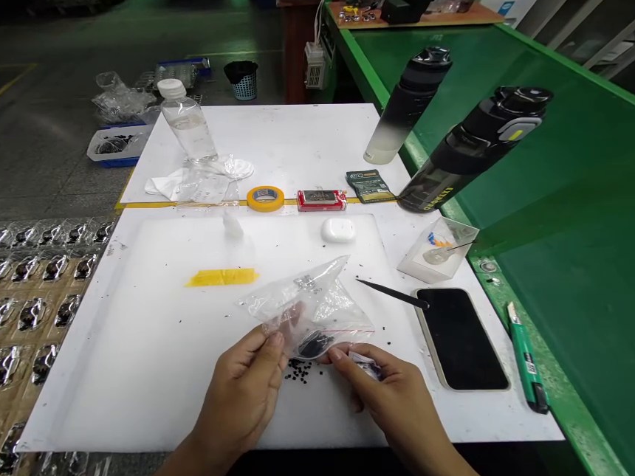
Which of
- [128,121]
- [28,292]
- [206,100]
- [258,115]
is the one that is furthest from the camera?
[206,100]

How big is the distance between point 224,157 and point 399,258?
0.466 metres

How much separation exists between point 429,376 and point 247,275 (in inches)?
11.42

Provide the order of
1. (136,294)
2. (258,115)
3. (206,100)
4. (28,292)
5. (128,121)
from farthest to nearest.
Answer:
(206,100)
(128,121)
(258,115)
(28,292)
(136,294)

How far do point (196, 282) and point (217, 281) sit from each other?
0.102ft

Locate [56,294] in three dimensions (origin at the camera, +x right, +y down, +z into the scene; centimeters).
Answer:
(-47.7, 13.6, 33.9)

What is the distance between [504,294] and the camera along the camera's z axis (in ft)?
1.286

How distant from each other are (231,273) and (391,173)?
1.415ft

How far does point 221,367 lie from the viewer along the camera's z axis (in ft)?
0.594

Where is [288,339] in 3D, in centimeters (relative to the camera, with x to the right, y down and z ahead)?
(-3.1, 13.8, 22.7)

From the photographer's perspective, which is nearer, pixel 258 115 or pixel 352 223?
pixel 352 223

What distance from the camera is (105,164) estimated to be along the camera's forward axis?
57.33 inches

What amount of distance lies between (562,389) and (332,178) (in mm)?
526

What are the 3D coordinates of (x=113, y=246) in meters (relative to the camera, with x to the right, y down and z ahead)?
(-0.363, 0.019, 0.354)

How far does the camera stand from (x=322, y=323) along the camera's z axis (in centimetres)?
30.2

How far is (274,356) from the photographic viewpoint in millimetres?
194

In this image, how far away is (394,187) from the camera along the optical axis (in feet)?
1.666

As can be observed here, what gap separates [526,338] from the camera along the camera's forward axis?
1.158ft

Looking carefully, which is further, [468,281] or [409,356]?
[468,281]

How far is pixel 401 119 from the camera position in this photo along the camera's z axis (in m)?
0.448

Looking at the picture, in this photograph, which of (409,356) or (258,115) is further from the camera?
(258,115)

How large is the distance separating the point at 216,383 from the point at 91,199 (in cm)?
197.2

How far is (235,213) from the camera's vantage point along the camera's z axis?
411 mm
